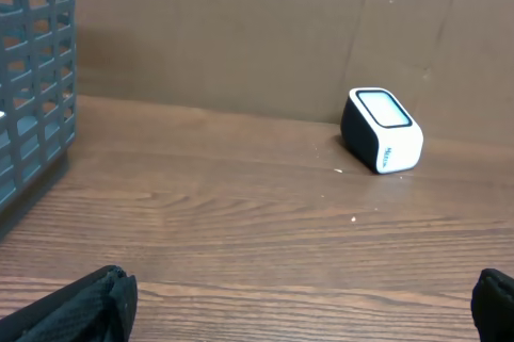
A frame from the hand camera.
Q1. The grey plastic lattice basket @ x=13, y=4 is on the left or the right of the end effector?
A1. Left.

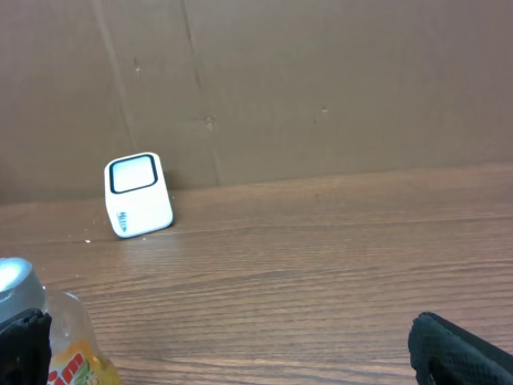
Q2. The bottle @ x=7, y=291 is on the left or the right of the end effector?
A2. Left.

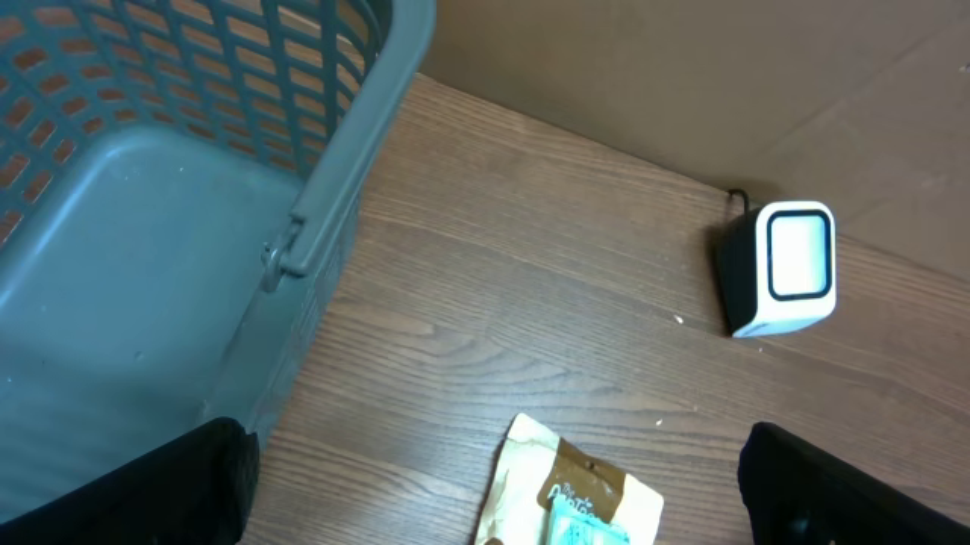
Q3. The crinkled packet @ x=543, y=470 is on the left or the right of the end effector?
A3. Right.

